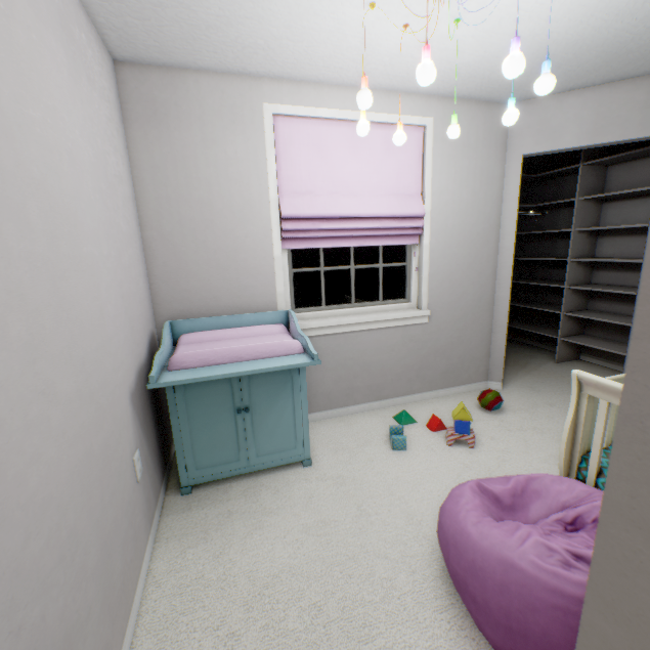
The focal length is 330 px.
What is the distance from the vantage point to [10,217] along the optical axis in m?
0.78

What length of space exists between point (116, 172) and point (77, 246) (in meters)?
0.80

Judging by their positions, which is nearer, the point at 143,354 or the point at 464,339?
the point at 143,354

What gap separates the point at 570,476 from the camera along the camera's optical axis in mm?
1662

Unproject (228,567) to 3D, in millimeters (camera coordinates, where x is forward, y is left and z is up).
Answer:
(1502, 441, -1113)

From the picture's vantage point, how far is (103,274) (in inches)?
53.4

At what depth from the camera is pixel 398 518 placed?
1.74 metres

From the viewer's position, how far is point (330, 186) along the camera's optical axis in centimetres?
242

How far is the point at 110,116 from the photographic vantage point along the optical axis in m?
1.69

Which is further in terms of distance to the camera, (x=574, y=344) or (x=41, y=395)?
(x=574, y=344)

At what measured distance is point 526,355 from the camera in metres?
4.13

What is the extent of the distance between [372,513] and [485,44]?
8.87 feet

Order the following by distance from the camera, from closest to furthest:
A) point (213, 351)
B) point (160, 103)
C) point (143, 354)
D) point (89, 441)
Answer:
point (89, 441), point (213, 351), point (143, 354), point (160, 103)

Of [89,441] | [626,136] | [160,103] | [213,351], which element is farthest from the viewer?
[626,136]

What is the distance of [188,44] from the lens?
1.76 m

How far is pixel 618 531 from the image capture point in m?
0.52

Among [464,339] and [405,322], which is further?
[464,339]

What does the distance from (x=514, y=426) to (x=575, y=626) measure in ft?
5.96

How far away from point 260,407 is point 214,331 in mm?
593

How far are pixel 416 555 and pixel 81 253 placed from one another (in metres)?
1.89

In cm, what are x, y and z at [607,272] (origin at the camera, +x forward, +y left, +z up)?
(355, -306, 57)

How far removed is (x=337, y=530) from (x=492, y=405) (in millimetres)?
1725

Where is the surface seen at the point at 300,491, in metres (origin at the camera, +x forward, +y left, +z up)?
(1.96, 0.15, -1.00)
